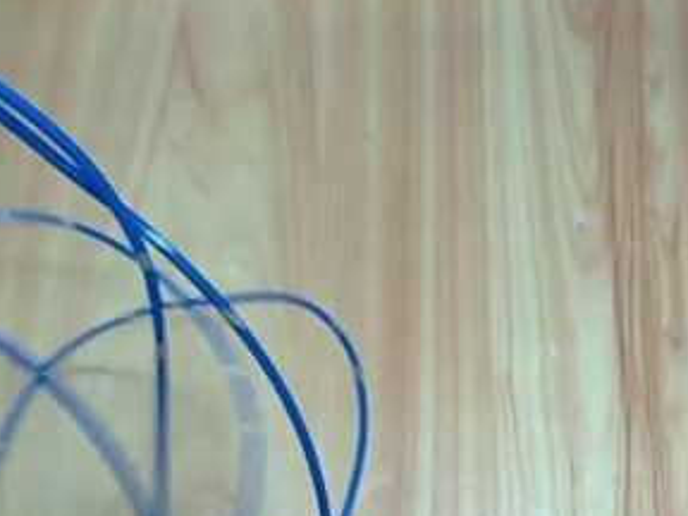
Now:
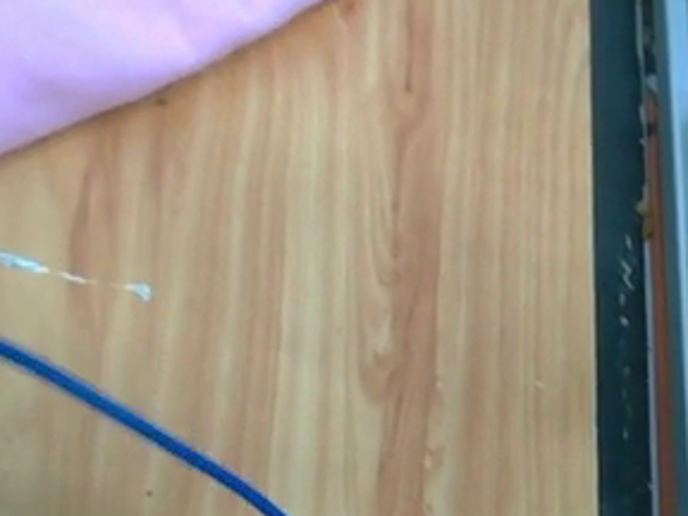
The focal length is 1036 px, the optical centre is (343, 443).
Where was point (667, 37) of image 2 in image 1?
out of view
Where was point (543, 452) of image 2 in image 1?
out of view
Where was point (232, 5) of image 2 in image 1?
out of view
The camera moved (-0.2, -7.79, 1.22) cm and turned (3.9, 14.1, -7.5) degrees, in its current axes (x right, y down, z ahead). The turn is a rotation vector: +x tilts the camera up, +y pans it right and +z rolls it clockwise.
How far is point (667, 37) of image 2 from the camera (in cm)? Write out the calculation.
In image 1: out of view, so can't triangulate
Depth: about 41.9 cm
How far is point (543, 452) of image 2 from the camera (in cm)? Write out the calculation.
In image 1: out of view, so can't triangulate
Depth: about 31.4 cm
